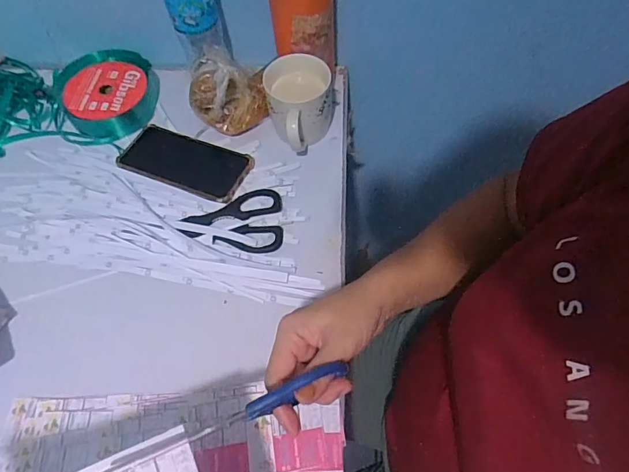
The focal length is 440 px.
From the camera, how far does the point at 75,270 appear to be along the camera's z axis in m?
0.517

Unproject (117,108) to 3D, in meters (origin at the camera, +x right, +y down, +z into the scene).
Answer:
(-0.265, -0.172, 0.598)

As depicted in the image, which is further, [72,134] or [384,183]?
[384,183]

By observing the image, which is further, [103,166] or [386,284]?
[103,166]

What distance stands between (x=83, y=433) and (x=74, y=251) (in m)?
0.209

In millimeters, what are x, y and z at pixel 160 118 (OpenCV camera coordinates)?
(-220, -169, 635)

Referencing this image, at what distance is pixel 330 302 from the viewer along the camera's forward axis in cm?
35.4

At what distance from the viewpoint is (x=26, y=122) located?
25.19 inches

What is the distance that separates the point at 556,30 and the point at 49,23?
2.388 feet

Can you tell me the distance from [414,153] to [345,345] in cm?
60.4

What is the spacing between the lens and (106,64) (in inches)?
24.94

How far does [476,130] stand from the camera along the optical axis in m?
0.786

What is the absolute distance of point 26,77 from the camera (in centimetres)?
68.0

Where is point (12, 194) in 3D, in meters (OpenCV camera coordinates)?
(-0.392, -0.054, 0.576)

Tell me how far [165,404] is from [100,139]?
1.259 ft

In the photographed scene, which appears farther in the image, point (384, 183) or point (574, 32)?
point (384, 183)

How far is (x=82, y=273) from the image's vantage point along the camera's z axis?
0.515m

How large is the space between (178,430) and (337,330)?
12.7 centimetres

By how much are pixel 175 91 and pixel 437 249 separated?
0.475 metres

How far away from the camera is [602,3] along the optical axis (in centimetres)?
57.2

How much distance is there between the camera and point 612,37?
62.5 cm

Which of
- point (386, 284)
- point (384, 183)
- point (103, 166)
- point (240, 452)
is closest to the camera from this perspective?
point (386, 284)

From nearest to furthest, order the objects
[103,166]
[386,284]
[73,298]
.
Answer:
[386,284]
[73,298]
[103,166]
